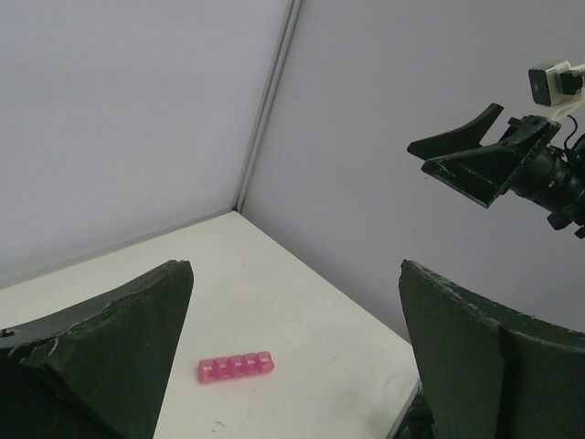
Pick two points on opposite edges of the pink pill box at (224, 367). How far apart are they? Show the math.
Real size ≈ 14.3 cm
Edges: (197, 372), (271, 361)
Size in the image = √((271 − 197)² + (372 − 361)²) = 75 px
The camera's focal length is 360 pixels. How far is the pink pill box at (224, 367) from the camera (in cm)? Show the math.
Distance = focal length × real size ÷ size in the image = 360 × 14.3 ÷ 75 = 68.6 cm
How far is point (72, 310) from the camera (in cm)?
9.0
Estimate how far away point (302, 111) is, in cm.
96.4
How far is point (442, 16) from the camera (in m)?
0.723
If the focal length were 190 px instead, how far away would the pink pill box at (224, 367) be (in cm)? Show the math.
Distance = focal length × real size ÷ size in the image = 190 × 14.3 ÷ 75 = 36.2 cm
